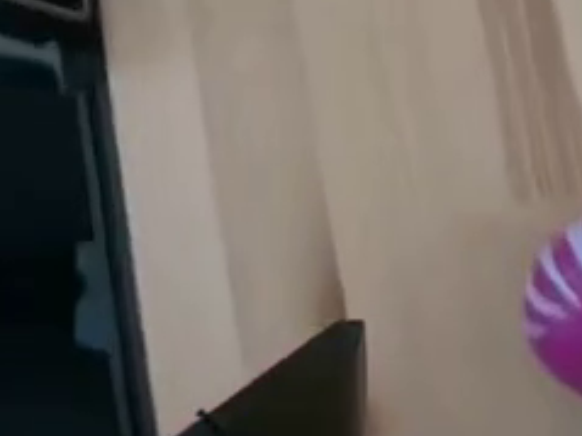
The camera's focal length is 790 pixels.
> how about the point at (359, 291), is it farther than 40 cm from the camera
no
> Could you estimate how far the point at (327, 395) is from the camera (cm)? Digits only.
8.2
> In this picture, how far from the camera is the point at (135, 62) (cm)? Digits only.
33.4
